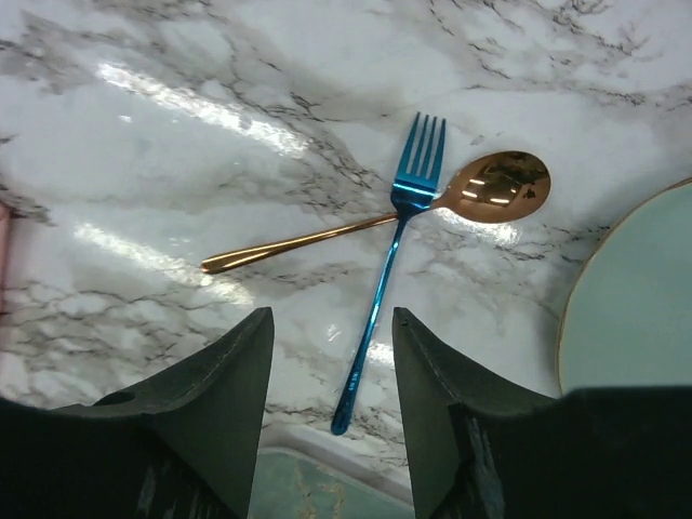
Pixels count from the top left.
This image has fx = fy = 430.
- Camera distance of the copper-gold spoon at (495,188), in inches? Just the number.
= 9.0
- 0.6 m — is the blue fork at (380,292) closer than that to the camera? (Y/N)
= Y.
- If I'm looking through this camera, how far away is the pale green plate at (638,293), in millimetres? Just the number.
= 247
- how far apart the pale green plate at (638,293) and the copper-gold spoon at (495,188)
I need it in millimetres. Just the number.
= 110
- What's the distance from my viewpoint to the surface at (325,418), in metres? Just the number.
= 0.289
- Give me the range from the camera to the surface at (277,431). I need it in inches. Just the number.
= 11.6
